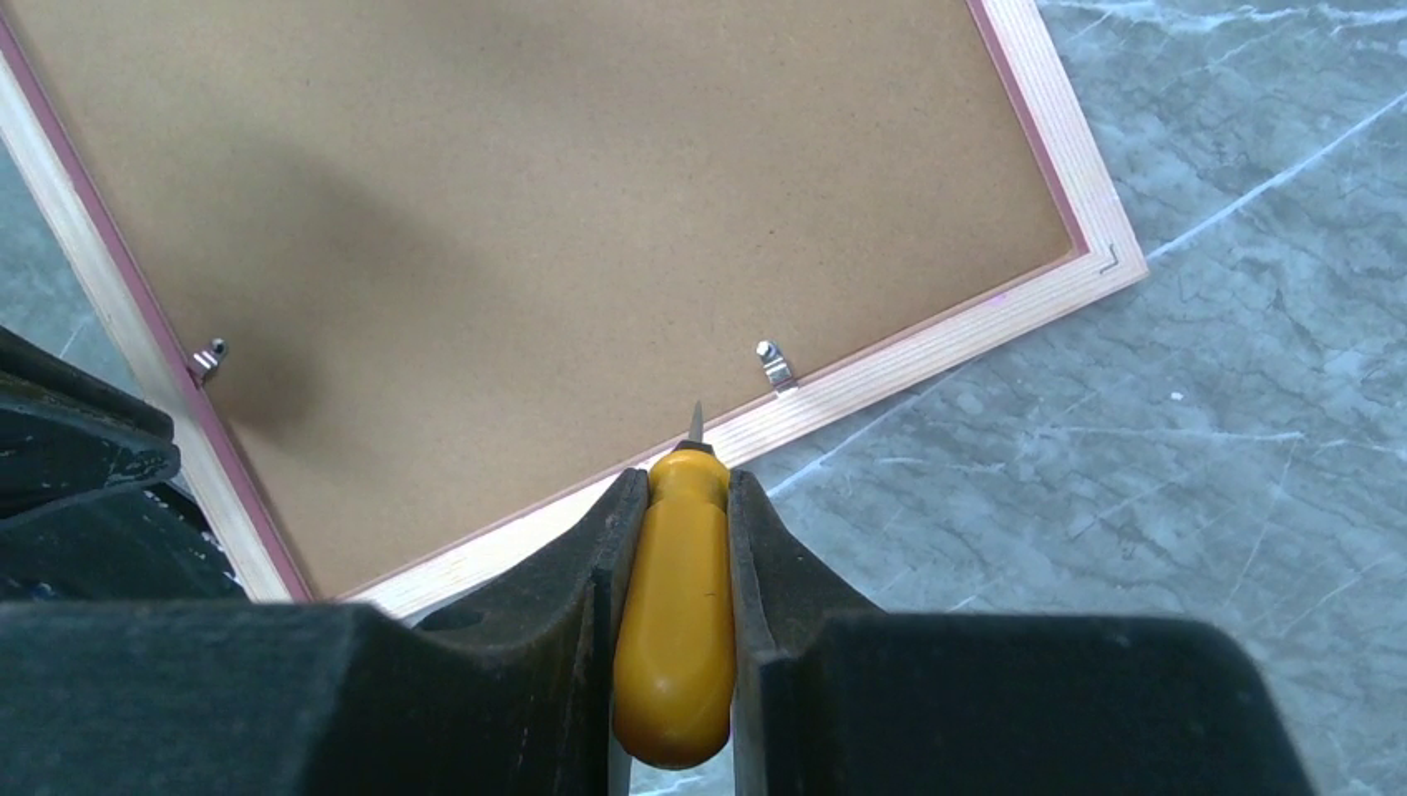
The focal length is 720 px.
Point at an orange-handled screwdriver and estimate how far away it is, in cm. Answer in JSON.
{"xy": [681, 538], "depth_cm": 10.3}
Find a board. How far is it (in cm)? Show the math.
Position in the image: (490, 208)
Endpoints: (98, 306), (1079, 306)
Size in the image = 1079 - 98 = 981 px
Real size ≈ 34.2 cm
Depth = focal length * real size / size in the image = 720 * 34.2 / 981 = 25.1 cm
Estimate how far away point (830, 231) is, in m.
0.248
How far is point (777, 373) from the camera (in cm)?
25.4
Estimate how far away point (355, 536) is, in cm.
26.8
